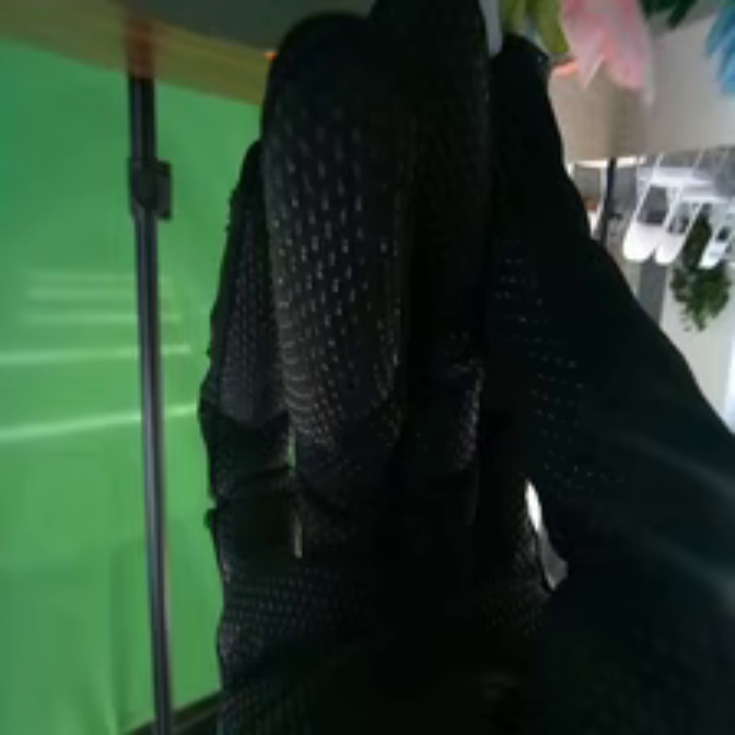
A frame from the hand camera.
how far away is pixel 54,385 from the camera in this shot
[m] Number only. 1.001
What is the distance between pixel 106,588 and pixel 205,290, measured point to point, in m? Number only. 0.601
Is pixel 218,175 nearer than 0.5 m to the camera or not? no
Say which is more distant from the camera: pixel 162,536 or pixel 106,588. pixel 106,588
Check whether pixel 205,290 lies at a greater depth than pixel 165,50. yes
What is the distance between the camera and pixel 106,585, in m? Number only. 1.133
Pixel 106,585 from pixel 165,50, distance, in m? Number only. 1.205
